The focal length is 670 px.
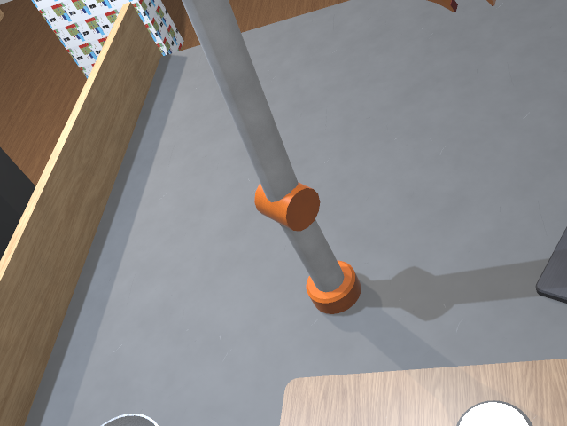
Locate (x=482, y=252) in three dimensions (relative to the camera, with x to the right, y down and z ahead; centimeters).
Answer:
(26.8, 5.3, 90.7)

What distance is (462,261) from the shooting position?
2.982 ft

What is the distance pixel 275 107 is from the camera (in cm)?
131.7

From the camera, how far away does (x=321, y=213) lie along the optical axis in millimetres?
1073

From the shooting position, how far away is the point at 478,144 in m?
1.044

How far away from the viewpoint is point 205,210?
1.187 m

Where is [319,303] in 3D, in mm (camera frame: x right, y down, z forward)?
(49, 122, 916)

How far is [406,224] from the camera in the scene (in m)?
0.990

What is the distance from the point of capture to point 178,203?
1.229 metres

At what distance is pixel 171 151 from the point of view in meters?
1.352

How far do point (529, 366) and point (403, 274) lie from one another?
216mm

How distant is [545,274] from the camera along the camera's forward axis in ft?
2.737

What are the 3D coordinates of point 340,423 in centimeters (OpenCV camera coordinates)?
(6.9, 25.5, 81.6)
